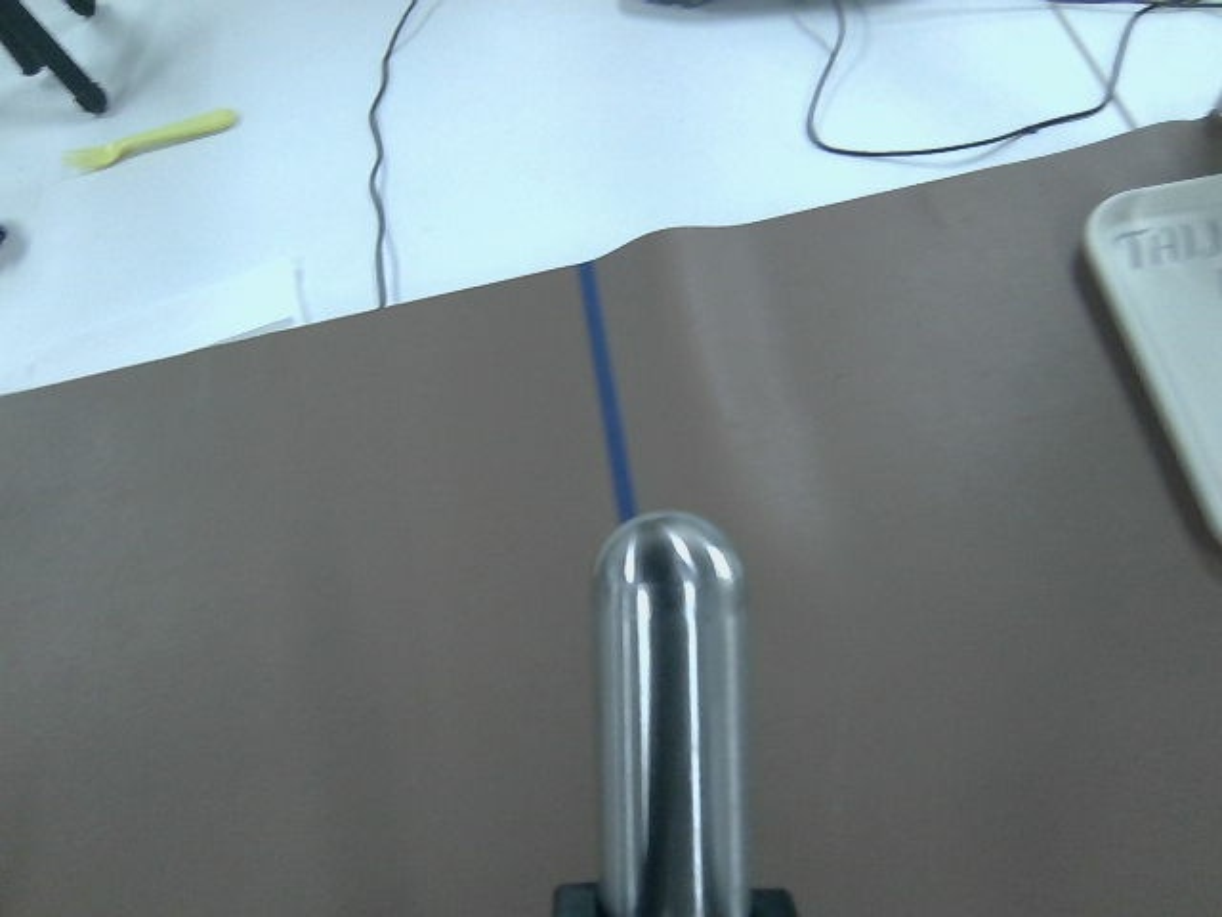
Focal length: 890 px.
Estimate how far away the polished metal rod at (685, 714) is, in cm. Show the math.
True span ≈ 1.9 cm
Edges: (598, 716), (745, 713)
Apparent span = √((745 - 598)² + (716 - 713)²) = 147 px
Depth = focal length × true span / apparent span = 890 × 1.9 / 147 = 11.5 cm
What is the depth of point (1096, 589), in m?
0.39
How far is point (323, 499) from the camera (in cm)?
47.1
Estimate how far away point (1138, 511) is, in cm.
40.6
